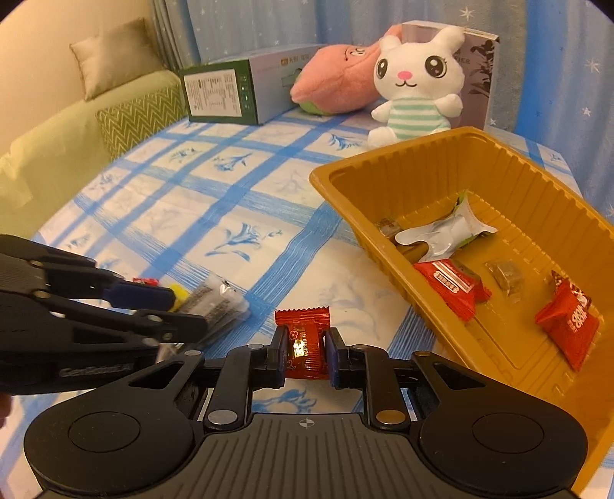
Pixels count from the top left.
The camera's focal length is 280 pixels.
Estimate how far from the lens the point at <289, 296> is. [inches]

8.8 in

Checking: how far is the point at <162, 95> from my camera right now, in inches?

39.2 in

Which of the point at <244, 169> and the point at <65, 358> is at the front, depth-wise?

The point at <65, 358>

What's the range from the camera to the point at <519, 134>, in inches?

16.5 in

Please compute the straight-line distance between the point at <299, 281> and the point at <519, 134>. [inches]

21.7 in

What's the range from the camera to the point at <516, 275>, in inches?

7.4 in

